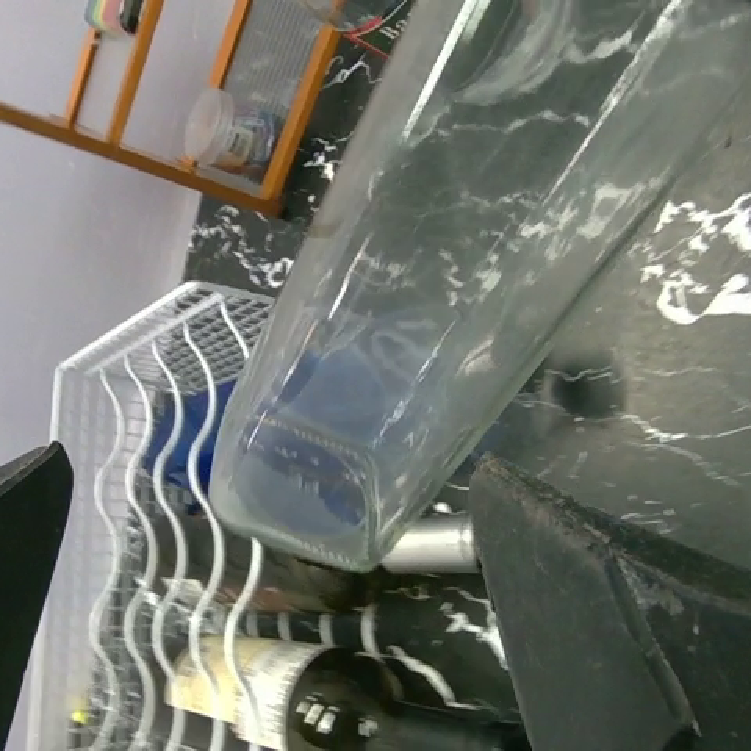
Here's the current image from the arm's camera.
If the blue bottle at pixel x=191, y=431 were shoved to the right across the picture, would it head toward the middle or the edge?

the middle

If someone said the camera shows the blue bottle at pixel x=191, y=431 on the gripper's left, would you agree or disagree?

agree

